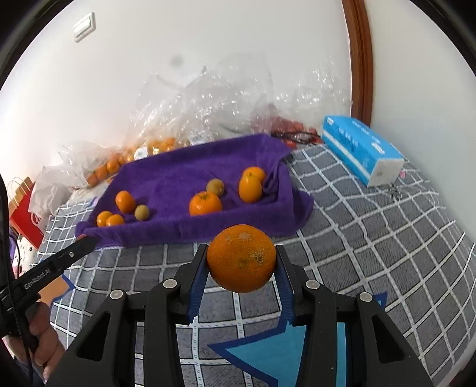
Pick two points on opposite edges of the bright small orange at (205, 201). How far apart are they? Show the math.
Real span ~ 3.9 cm
Opposite edges: (188, 205), (219, 199)
Span in pixels = sqrt((219 - 188)**2 + (205 - 199)**2) = 32 px
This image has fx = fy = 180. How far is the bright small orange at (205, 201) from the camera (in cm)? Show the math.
Depth = focal length * real span / span in pixels = 180 * 3.9 / 32 = 21.9 cm
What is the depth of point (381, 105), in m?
0.36
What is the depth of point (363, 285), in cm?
13.6
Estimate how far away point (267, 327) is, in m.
0.13
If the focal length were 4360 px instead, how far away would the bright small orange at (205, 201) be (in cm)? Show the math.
Depth = focal length * real span / span in pixels = 4360 * 3.9 / 32 = 531.4 cm
